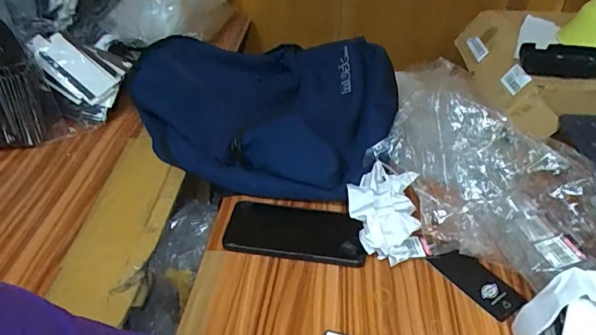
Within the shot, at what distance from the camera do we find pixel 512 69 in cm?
62.7

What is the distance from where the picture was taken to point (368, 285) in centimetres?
49.8

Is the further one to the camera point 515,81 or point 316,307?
point 515,81

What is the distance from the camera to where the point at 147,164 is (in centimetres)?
64.4

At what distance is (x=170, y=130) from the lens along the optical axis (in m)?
0.671

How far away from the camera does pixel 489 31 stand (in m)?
0.740

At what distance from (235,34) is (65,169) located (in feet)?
1.859

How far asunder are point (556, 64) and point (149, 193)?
1.883 ft

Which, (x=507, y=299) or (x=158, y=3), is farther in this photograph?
(x=158, y=3)

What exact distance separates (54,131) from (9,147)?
0.215ft

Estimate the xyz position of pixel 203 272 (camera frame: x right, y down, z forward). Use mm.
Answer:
(-109, 121, 511)

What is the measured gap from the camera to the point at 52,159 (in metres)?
0.670

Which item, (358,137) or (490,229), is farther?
(358,137)

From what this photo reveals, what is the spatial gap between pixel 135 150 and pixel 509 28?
62.6 centimetres

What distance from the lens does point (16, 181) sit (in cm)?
63.7

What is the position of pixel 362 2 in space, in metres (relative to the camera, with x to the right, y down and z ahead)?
(0.166, -0.423, 1.136)

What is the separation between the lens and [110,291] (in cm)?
48.1

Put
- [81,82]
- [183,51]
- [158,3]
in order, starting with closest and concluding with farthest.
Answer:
[81,82] → [183,51] → [158,3]

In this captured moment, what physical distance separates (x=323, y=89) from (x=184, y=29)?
354 millimetres

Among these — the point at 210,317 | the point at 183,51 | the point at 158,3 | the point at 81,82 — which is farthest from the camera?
the point at 158,3

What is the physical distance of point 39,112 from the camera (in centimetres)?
68.2

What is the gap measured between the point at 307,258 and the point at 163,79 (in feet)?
1.335

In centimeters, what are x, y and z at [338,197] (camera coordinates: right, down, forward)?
(5.4, 3.9, 58.4)
